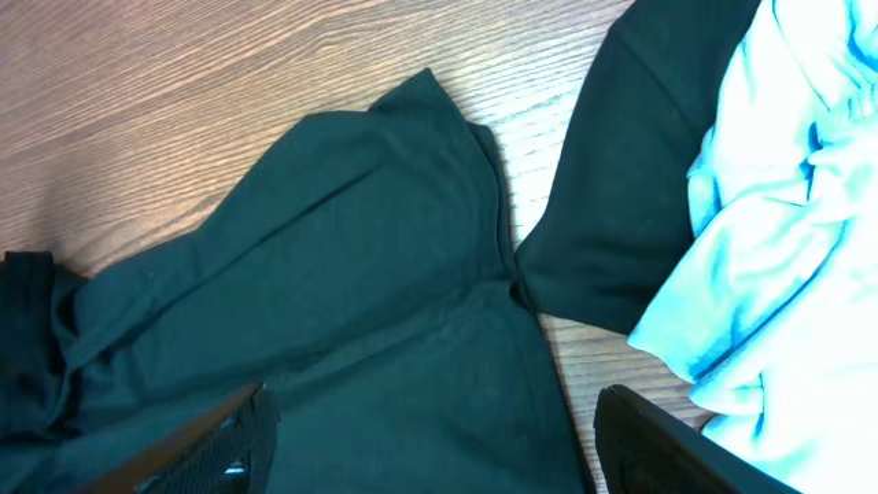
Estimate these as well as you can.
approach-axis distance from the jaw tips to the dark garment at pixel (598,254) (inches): 6
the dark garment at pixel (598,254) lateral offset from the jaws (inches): right 4
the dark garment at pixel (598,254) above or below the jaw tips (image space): above
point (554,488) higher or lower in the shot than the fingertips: lower
